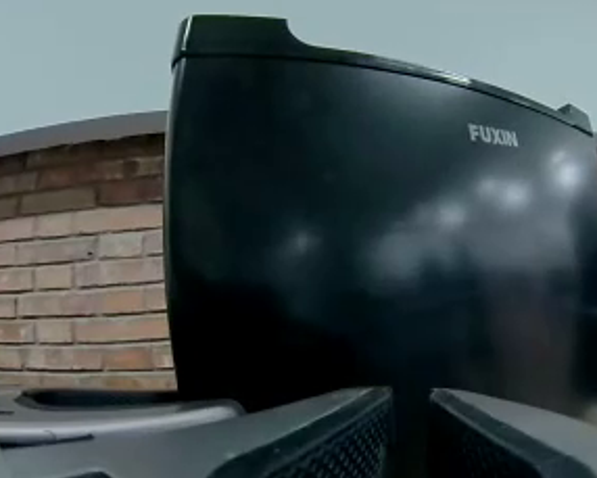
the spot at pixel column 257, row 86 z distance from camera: 0.17 m
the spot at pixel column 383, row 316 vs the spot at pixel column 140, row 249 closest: the spot at pixel column 383, row 316
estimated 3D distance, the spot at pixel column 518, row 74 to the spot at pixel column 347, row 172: 0.84 m
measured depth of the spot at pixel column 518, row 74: 0.65 m
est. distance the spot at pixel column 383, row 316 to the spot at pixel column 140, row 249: 0.68 m
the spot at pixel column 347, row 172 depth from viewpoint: 0.17 m
